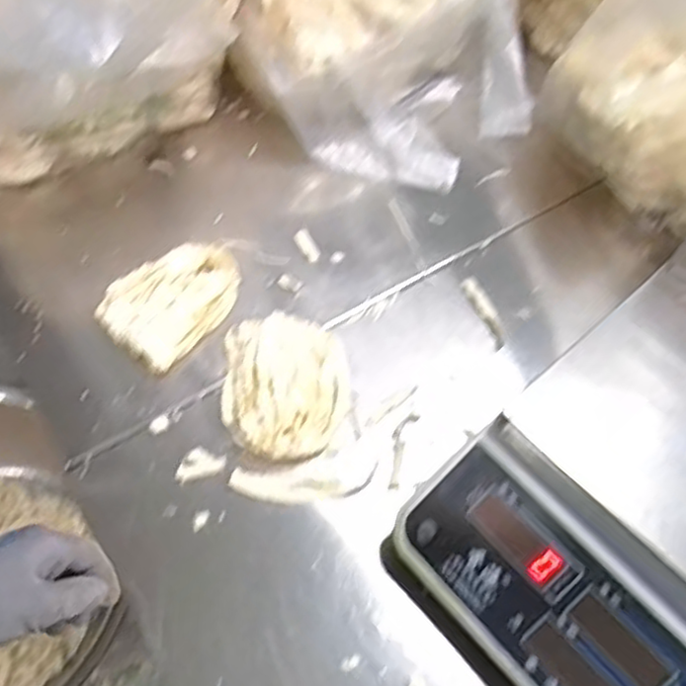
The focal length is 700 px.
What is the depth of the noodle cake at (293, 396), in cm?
61.2
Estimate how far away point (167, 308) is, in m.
0.64
